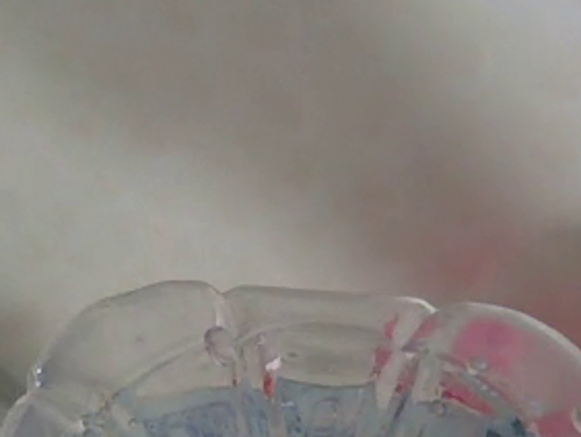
Q1. Is the point at <1, 326> more than 0.5 metres from where the picture was taken?
A1. Yes

Q2. Kindly provide the distance between the point at <104, 110> and the point at <365, 209>.
A2. 0.168 metres

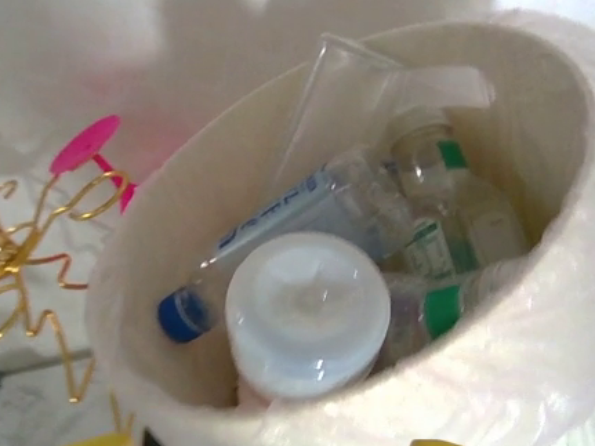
Q3. Is the point at <7, 11> more than 0.2 metres from where the picture was taken?
A3. Yes

Q4. Kindly provide the distance between the point at <586, 443> and the point at <7, 11>.
A4. 0.513 metres

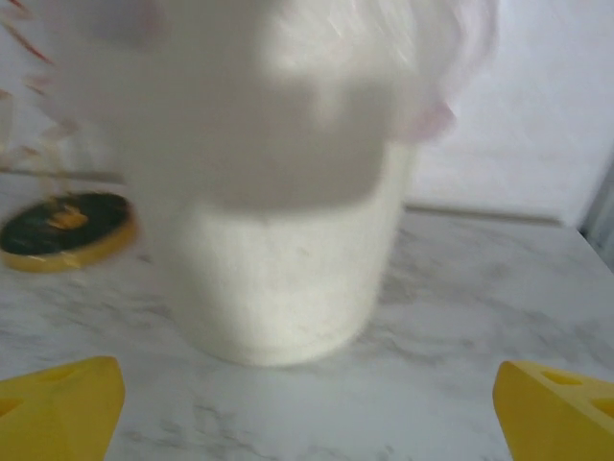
Q5. Is the point at <106, 310> more than 0.2 metres from where the picture was taken?
A5. Yes

Q6. Kindly provide the distance between the point at <225, 60> and the point at <406, 360>.
A6. 0.273 metres

